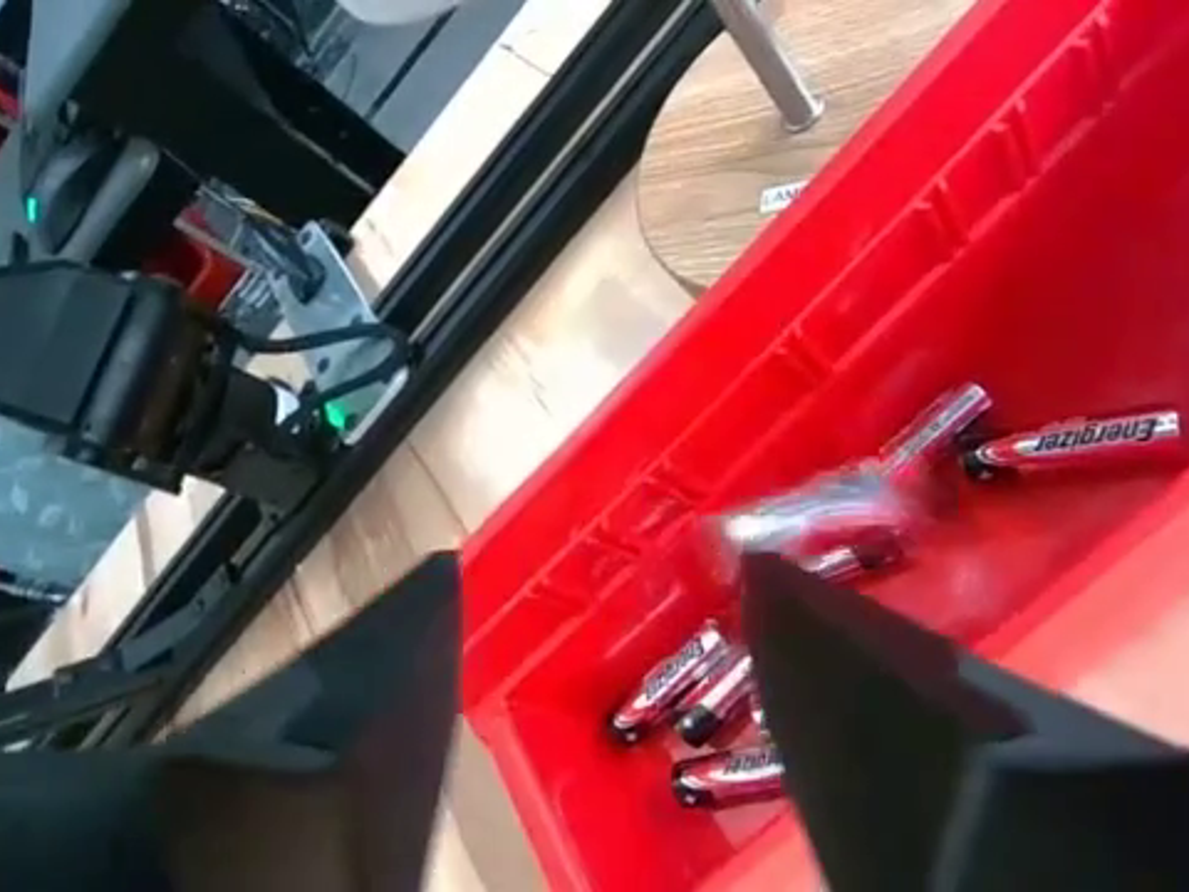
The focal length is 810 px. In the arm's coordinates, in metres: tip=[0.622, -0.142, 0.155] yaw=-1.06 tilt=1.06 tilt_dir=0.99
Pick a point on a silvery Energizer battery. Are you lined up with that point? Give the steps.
Silvery Energizer battery: at (679, 670)
Where the gripper would land if lowered straight down: (939, 744)
Gap right in the image ≈ -0.065 m
Gap up in the image ≈ 0.027 m
Image right, in the arm's axes = (cos(yaw), sin(yaw)) = (cos(-1.06), sin(-1.06)) = (0.489, -0.872)
Image up, in the arm's axes = (-sin(yaw), cos(yaw)) = (0.872, 0.489)
Move = gap right * image right + gap up * image up = -0.065 * (0.489, -0.872) + 0.027 * (0.872, 0.489) = (-0.008, 0.070) m
Target = tip + move = (0.622, -0.142) + (-0.008, 0.070) = (0.614, -0.072) m
Length of the move = sqrt((-0.008)^2 + 0.070^2) = 0.070 m
Lined up (within 0.02 m)? 0.070 >= 0.02, so no
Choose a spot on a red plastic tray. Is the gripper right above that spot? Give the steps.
Red plastic tray: at (1044, 244)
Where the gripper would land if lowered straight down: (939, 744)
Gap right in the image ≈ 0.062 m
Gap up in the image ≈ 0.118 m
Image right, in the arm's axes = (cos(yaw), sin(yaw)) = (cos(-1.06), sin(-1.06)) = (0.489, -0.872)
Image up, in the arm's axes = (-sin(yaw), cos(yaw)) = (0.872, 0.489)
Move = gap right * image right + gap up * image up = 0.062 * (0.489, -0.872) + 0.118 * (0.872, 0.489) = (0.133, 0.004) m
Target = tip + move = (0.622, -0.142) + (0.133, 0.004) = (0.755, -0.138) m
Length of the move = sqrt(0.133^2 + 0.004^2) = 0.133 m
Lined up (within 0.02 m)? 0.133 >= 0.02, so no
